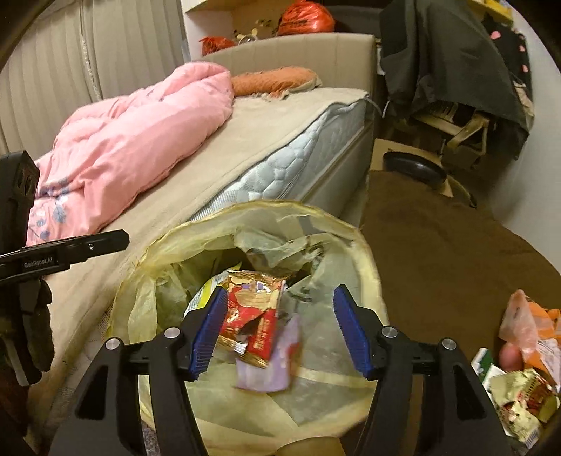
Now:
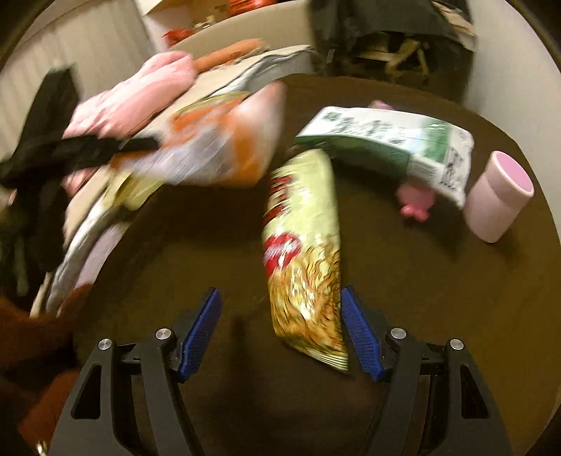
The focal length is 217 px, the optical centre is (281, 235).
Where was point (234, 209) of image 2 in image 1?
out of view
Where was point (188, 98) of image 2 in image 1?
[229, 145]
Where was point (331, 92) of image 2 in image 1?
[464, 252]
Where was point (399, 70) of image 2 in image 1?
[459, 145]
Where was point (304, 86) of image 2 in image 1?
[429, 221]
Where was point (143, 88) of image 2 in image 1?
[168, 117]
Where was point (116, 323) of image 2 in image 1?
out of view
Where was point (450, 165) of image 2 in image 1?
out of view
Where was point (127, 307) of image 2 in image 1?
out of view
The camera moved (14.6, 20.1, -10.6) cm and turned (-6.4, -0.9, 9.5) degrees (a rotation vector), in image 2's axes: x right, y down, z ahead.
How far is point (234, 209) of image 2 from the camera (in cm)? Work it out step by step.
In image 1: out of view, so can't triangulate
Estimated depth ≈ 18.3 cm
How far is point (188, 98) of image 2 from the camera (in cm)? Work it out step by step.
In image 1: (229, 145)
Lens distortion: too large to triangulate
Estimated depth ≈ 51.8 cm
